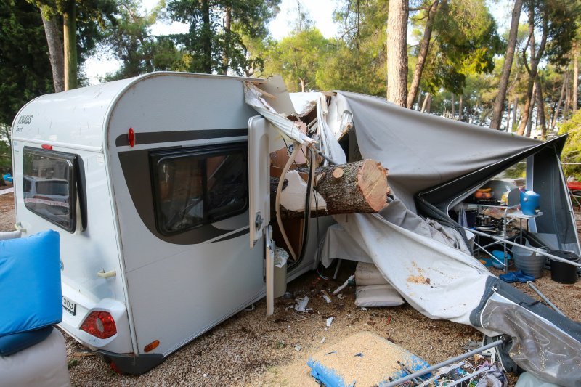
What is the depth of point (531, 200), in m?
5.148
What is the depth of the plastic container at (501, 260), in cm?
545.3
